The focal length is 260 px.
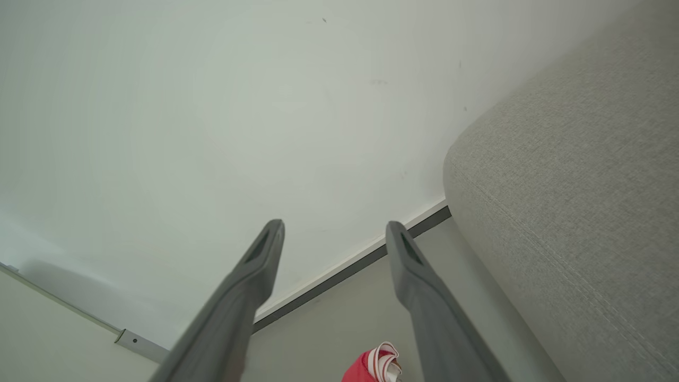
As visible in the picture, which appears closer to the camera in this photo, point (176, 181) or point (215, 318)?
point (215, 318)

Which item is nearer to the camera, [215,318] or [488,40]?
[215,318]

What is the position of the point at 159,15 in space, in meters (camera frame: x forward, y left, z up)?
(0.484, 0.351, 0.387)

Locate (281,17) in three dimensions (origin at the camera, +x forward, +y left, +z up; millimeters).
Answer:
(499, 113, 384)

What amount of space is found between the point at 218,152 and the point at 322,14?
0.385m

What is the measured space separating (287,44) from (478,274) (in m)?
0.655

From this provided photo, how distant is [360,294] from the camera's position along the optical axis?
79.0cm

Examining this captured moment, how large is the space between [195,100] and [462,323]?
0.677 m

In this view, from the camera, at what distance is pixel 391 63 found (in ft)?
1.810

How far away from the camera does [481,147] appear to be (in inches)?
13.53

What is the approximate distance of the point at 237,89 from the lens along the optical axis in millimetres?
564

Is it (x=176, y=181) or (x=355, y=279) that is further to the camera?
(x=355, y=279)

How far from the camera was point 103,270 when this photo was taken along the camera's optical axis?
0.818 metres

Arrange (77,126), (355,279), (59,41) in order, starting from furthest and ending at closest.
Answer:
1. (355,279)
2. (77,126)
3. (59,41)

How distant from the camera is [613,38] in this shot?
0.271m

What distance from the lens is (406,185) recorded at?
2.327ft

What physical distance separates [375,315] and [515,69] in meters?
0.688

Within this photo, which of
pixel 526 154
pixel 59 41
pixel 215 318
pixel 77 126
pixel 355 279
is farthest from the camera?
pixel 355 279

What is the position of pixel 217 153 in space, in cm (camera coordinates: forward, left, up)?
(63.7, 30.2, 14.5)

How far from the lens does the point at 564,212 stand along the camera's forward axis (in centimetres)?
21.6

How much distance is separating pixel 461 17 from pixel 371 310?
72.2 cm

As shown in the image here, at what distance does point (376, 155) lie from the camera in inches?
25.97

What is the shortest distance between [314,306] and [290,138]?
22.41 inches
